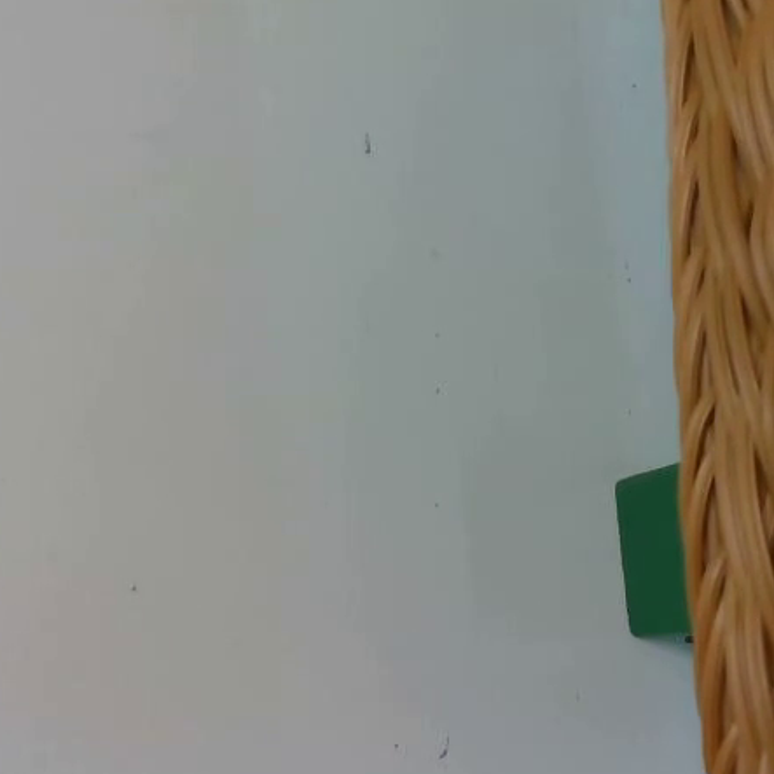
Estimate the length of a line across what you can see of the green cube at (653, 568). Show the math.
True span ≈ 5.3 cm
Endpoints: (646, 473), (659, 638)
Span in pixels = √((659 - 646)² + (638 - 473)²) = 166 px
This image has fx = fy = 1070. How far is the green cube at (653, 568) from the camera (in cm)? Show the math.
Distance = focal length · true span / span in pixels = 1070 · 5.3 / 166 = 34.2 cm
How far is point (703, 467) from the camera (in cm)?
14.5
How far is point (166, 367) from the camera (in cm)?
29.0
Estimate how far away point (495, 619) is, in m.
0.33
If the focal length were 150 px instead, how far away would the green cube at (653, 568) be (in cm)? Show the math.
Distance = focal length · true span / span in pixels = 150 · 5.3 / 166 = 4.8 cm
